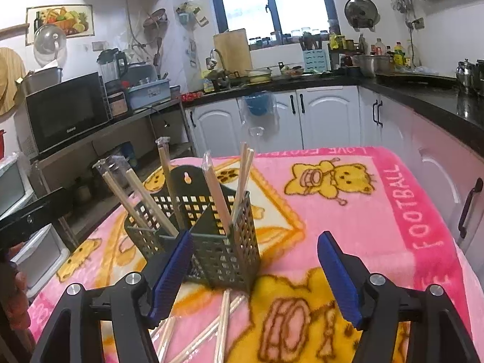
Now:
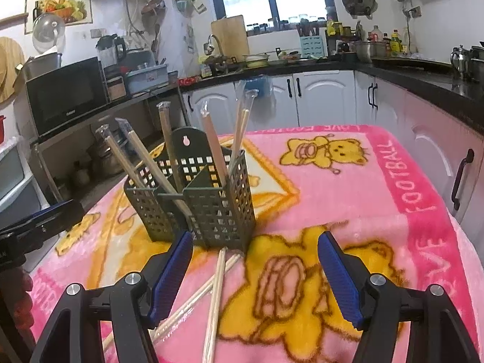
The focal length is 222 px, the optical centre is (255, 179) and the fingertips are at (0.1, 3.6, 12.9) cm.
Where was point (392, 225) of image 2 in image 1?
[399, 264]
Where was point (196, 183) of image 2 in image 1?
[199, 228]
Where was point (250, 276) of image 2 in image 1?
[255, 319]
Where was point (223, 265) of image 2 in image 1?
[228, 307]
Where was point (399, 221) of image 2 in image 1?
[406, 260]
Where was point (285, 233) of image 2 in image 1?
[290, 274]
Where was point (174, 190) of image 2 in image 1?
[176, 230]
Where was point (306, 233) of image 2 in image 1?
[312, 275]
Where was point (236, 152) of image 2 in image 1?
[241, 195]
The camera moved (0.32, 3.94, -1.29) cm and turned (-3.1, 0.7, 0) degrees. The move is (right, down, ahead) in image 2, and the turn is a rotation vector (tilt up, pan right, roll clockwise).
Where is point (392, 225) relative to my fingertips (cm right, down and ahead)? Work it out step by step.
Match in image 1: (399, 264)
Lens distortion: too large to triangulate
Depth: about 25.8 cm
Right of the camera: about 18.9 cm
Down from the camera: about 6.4 cm
Offset = (right, down, depth) - fingertips = (18.9, 6.4, 25.8) - (0.1, 3.6, 12.9) = (18.8, 2.8, 12.9) cm
Would closing now pinch that exact spot? no
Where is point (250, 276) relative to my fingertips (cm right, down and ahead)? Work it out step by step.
Match in image 1: (255, 319)
Lens distortion: too large to triangulate
Depth: about 26.0 cm
Right of the camera: about -0.6 cm
Down from the camera: about 12.3 cm
Offset = (right, down, depth) - fingertips = (-0.6, 12.3, 26.0) - (0.1, 3.6, 12.9) = (-0.7, 8.7, 13.1) cm
Would closing now pinch that exact spot? no
